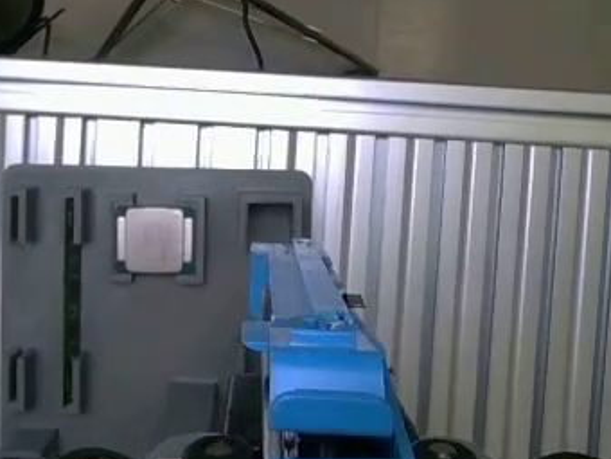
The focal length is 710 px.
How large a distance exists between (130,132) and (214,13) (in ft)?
2.678

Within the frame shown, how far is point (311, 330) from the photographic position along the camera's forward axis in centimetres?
12.6

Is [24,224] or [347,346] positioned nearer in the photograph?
[347,346]

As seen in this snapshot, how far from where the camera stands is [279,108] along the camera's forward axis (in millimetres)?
472

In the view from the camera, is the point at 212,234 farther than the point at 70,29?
No

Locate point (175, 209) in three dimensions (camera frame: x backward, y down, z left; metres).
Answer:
(-0.450, -0.013, 0.084)

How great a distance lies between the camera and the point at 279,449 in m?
0.107

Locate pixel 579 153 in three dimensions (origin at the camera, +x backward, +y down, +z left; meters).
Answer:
(-0.492, -0.052, -0.186)

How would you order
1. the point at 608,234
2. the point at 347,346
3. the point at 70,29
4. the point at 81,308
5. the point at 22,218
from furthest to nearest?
the point at 70,29 → the point at 608,234 → the point at 81,308 → the point at 22,218 → the point at 347,346

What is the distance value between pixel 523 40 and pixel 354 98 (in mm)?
933

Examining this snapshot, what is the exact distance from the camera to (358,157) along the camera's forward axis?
0.480 m

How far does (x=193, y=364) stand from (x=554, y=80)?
1050mm

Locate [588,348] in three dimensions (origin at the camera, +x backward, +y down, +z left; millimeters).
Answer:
(-505, 80, -193)

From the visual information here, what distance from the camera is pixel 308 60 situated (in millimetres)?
1240

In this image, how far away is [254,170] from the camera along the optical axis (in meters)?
0.467

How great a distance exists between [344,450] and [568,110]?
0.432 m

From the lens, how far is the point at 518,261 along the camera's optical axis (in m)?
0.499

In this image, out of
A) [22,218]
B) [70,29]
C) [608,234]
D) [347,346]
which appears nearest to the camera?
[347,346]

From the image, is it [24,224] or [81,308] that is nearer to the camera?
[24,224]

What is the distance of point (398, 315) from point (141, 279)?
17.6 centimetres

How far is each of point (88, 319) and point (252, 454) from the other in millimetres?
389

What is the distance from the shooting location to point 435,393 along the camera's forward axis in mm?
500

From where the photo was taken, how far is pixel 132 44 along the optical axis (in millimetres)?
1206
